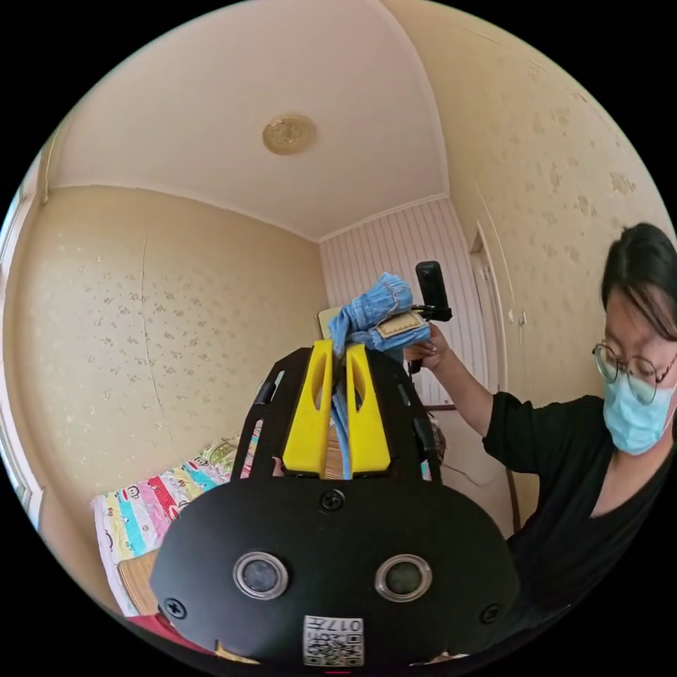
Input: Which is farther out, the spot at column 464, row 477 or the spot at column 301, row 295? Reply in plain English.
Output: That's the spot at column 301, row 295.
Input: Tell me if the spot at column 269, row 341 is nearer to the camera than 10 feet. True or false?
Output: True.
Input: From where this photo was taken, how far away is the spot at column 387, row 194? Reply in plain English.
Output: Depth: 7.0 feet.
Input: 5 feet — is the spot at column 438, row 400 closer than that to the camera? True or false?
Output: False.
Input: Quick one: depth of the spot at column 283, row 190? Reply in plain English.
Output: 5.8 feet, roughly.
